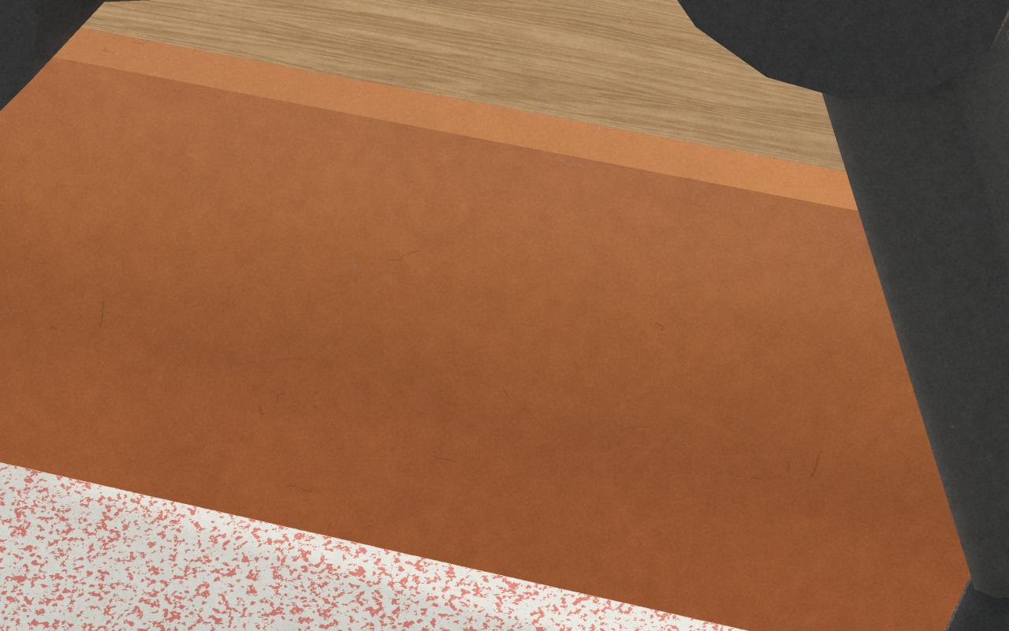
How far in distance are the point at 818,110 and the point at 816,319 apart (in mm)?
1570

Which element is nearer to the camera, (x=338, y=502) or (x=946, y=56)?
(x=946, y=56)

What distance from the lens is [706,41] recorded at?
270.6cm

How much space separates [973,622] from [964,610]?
12 millimetres

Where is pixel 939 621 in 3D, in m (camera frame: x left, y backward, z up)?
(-0.173, -1.167, -0.122)

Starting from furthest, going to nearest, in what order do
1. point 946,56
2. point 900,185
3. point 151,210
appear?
point 151,210
point 900,185
point 946,56

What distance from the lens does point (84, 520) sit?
1085mm

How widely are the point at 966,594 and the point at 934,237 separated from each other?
0.15 m

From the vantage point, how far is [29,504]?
1091 millimetres

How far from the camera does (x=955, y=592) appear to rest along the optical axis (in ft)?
3.78

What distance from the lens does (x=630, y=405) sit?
1.14m

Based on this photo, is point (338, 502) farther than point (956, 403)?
Yes

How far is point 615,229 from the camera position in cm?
108.0

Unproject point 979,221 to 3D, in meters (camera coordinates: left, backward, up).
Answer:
(-0.123, -0.760, 0.024)

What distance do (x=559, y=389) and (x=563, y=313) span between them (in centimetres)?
4.1

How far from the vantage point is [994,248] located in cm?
76.4

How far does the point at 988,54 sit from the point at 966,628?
0.648 feet

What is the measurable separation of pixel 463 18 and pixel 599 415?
63.77 inches

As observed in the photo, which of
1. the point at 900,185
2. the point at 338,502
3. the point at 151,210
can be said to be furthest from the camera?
the point at 338,502

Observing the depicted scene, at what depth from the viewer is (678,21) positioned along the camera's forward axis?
2729 mm

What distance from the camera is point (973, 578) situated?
864 millimetres

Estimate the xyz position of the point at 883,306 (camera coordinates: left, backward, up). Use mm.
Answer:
(-138, -1066, 3)

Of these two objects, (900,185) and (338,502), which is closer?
(900,185)
